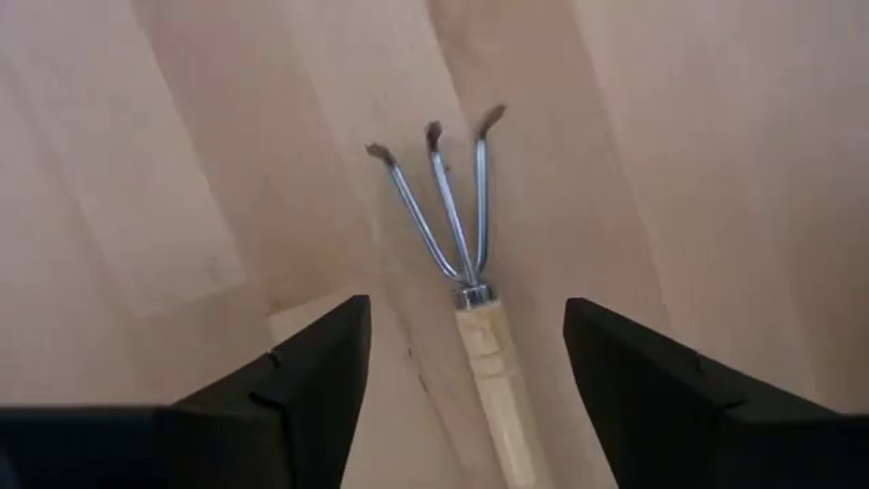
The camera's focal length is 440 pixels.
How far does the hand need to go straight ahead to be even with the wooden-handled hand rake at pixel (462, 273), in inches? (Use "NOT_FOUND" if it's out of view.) Around 1.8 inches.
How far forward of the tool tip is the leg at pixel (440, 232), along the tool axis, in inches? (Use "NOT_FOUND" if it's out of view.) NOT_FOUND
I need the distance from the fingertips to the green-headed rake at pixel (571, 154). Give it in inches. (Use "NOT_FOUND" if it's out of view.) NOT_FOUND
